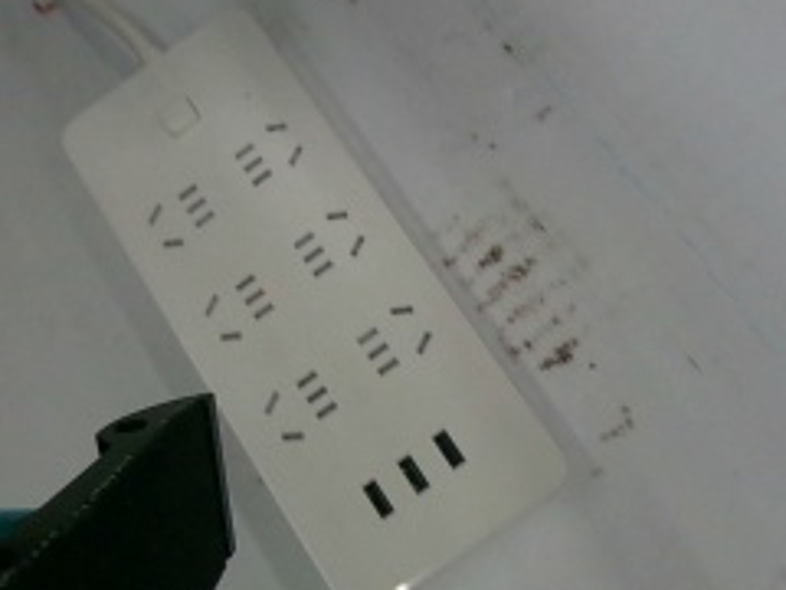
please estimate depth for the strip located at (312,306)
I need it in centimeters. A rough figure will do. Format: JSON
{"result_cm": 24}
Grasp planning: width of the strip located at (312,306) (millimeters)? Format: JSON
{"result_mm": 84}
